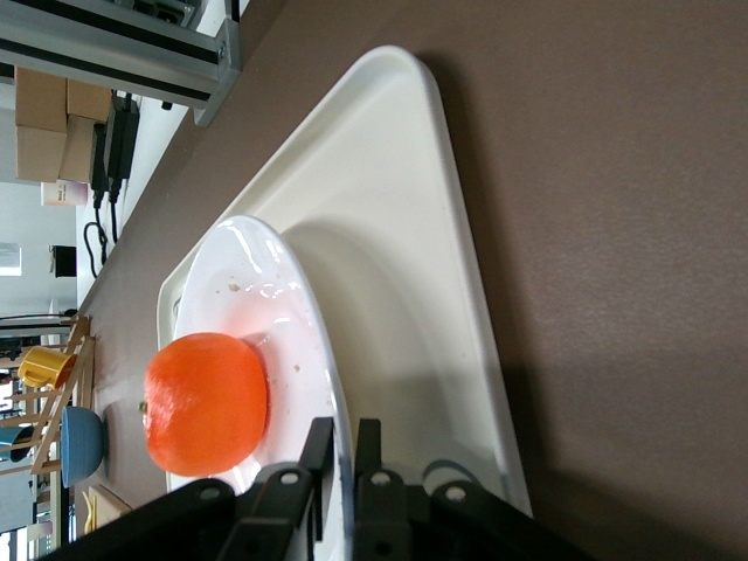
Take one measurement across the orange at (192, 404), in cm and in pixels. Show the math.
Actual size ≈ 5.8 cm
Edges: (145, 404), (268, 404)
Apparent size = 268 - 145 = 123 px
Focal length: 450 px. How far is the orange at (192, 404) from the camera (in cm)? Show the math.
Distance = focal length · actual size / apparent size = 450 · 5.8 / 123 = 21.2 cm
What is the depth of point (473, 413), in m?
0.144
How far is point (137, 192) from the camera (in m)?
0.595
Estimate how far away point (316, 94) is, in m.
0.229
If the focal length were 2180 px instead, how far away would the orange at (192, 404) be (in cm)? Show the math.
Distance = focal length · actual size / apparent size = 2180 · 5.8 / 123 = 102.8 cm
